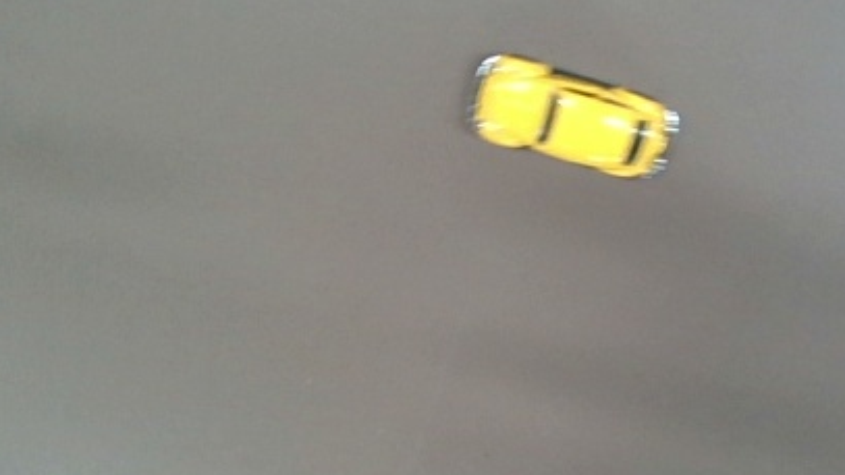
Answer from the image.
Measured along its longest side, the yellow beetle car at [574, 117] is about 4.4in.
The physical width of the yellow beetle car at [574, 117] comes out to 1.8in.
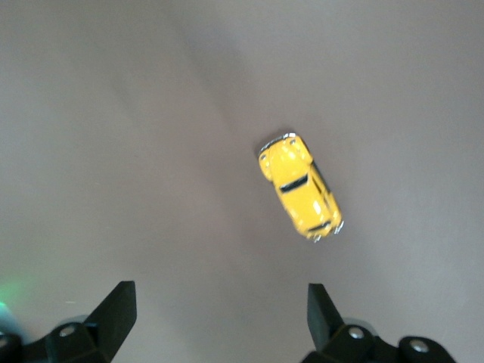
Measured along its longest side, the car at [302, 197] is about 4.2in.
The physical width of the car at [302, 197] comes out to 1.8in.
